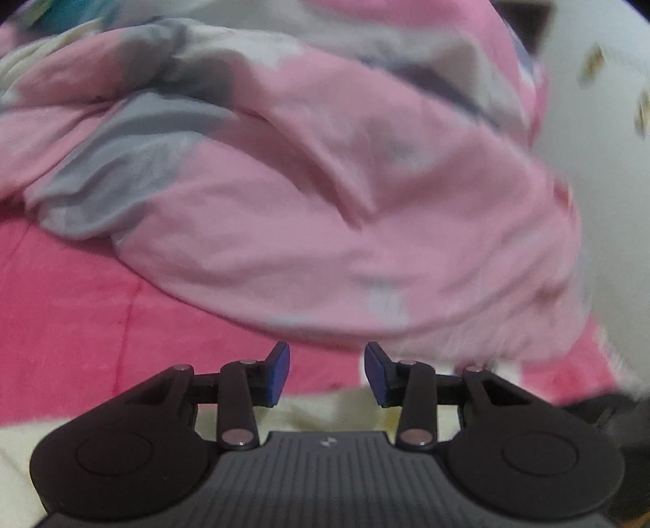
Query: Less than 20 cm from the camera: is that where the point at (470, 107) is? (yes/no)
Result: no
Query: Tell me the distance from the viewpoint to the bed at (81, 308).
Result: 14.7 cm
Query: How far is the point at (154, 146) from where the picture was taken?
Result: 18.1 cm
